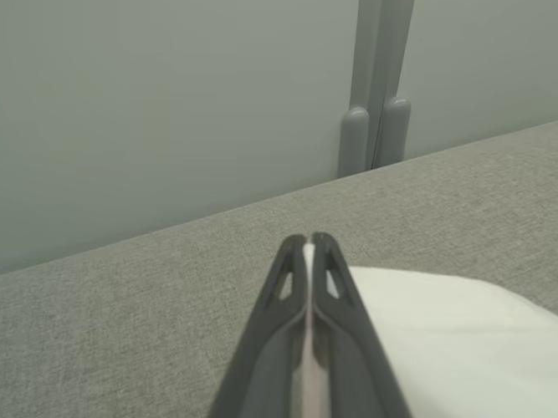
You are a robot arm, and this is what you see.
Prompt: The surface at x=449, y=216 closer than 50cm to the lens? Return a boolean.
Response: True

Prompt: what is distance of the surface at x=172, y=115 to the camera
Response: Approximately 44.6cm.

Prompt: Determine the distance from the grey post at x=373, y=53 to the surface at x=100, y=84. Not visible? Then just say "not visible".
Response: Roughly 29.9cm.

